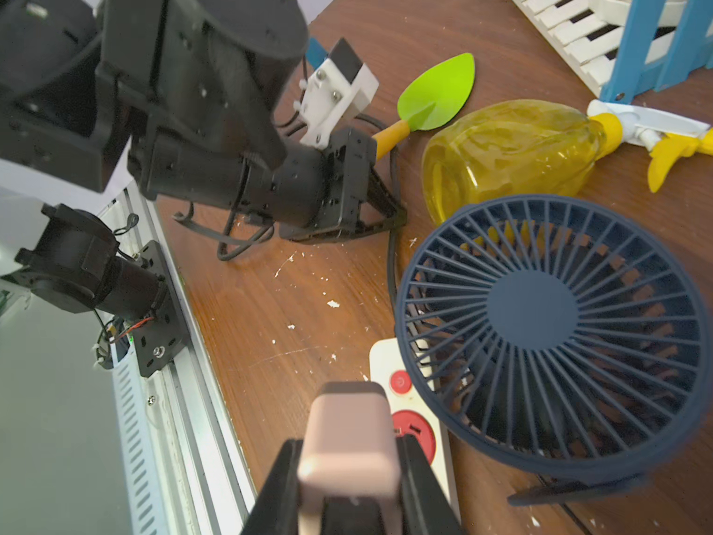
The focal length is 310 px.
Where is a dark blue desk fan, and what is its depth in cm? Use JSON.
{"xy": [557, 334], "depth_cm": 13.6}
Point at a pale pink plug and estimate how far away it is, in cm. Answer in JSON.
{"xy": [345, 421], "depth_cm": 8.4}
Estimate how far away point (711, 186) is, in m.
0.21
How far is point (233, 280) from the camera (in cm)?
38.1
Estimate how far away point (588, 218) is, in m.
0.15
